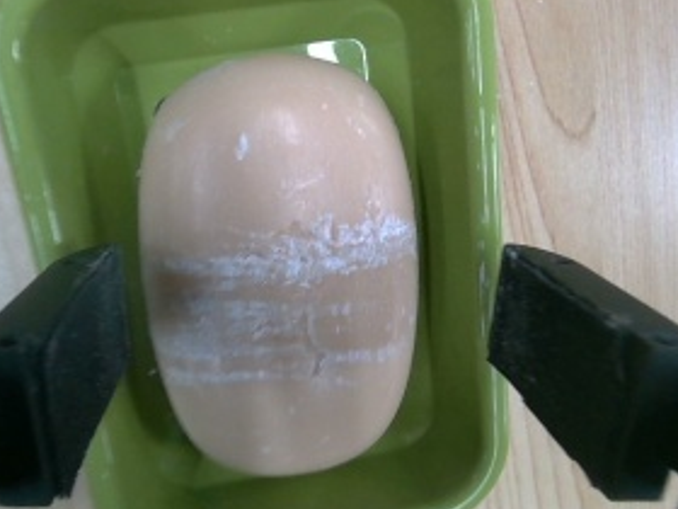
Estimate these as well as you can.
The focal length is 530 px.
Looking at this picture, how long is the beige oval soap bar at (279, 226) (mm)? Digits only.
82
Would you mind estimating how wide the beige oval soap bar at (279, 226) is (mm)? Digits only.
53
ok so the green dish at (105, 37) and the beige oval soap bar at (279, 226), which one is further away from the camera in this shot
green dish
